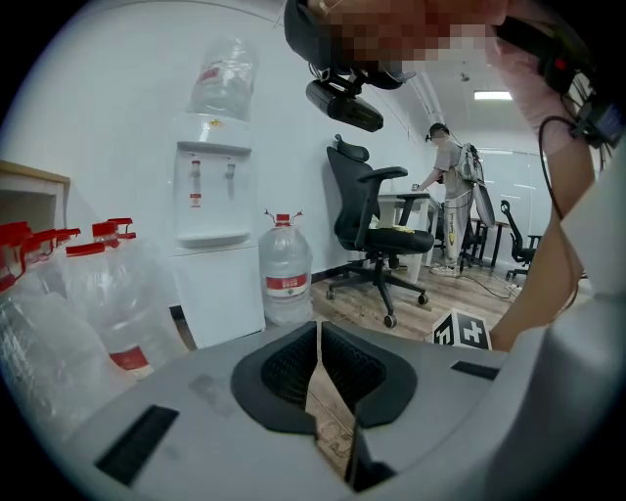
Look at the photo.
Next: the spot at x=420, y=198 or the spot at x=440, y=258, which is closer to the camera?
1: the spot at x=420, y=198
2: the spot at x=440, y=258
1: the spot at x=420, y=198
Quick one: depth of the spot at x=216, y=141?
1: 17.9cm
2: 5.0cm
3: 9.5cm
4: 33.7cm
4: 33.7cm
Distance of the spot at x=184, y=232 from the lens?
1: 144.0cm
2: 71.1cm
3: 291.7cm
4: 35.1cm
4: 35.1cm
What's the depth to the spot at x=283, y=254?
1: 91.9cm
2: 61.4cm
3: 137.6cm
2: 61.4cm
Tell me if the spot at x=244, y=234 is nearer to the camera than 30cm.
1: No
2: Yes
1: No
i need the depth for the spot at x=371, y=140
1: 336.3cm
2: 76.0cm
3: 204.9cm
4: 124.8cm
4: 124.8cm
